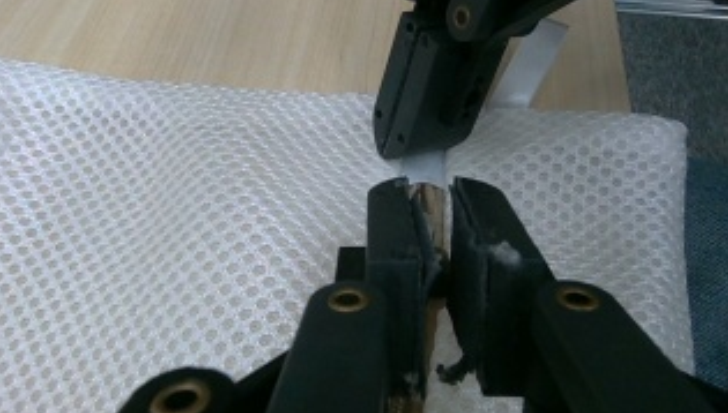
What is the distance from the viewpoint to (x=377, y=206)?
86mm

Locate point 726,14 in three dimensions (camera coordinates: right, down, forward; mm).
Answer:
(833, -440, 1081)

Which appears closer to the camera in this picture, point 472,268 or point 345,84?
point 472,268

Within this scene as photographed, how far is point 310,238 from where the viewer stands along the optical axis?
13.2 cm

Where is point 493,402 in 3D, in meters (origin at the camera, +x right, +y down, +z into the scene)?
(0.028, 0.042, 0.107)

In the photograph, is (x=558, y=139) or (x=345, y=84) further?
(x=345, y=84)

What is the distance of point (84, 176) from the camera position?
0.15 m

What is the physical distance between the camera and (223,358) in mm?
120

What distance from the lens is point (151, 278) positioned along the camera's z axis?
0.13 m

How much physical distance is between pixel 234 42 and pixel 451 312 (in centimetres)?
12.9

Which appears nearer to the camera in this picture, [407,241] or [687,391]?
[687,391]

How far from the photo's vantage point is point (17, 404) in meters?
0.12

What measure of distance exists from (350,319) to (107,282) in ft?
0.30

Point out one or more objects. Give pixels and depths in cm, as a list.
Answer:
- white strip [428,164]: 14.1 cm

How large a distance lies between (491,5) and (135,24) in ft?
0.45

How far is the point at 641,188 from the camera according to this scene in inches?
4.99

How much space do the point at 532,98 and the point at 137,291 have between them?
0.396 feet

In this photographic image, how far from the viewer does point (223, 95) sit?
15.7cm
